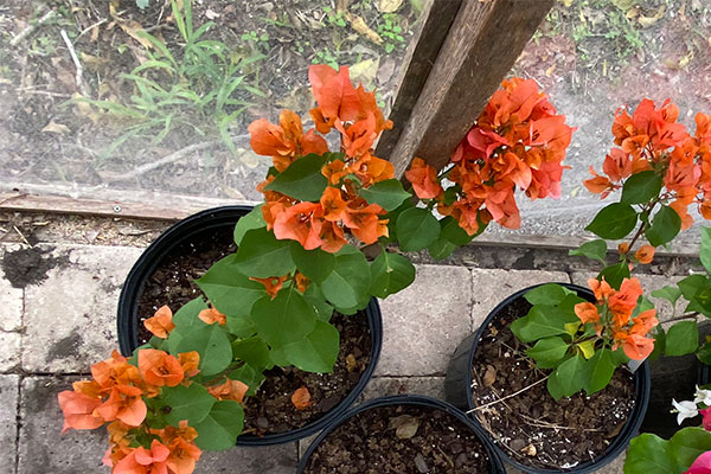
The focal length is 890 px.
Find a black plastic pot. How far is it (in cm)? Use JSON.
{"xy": [196, 232], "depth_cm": 101.1}
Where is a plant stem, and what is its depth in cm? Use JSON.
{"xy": [507, 396], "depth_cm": 106.1}
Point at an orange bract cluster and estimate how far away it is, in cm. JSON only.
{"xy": [337, 172], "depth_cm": 68.2}
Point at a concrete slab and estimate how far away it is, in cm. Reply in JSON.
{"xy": [75, 309], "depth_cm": 108.5}
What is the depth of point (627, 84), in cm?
115.9
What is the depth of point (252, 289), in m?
0.790
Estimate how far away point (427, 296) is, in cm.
116.7
